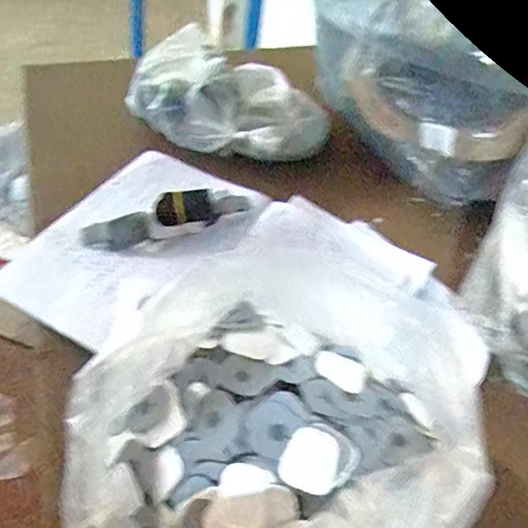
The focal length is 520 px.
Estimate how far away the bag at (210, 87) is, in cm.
63.9
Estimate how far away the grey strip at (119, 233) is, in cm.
52.2
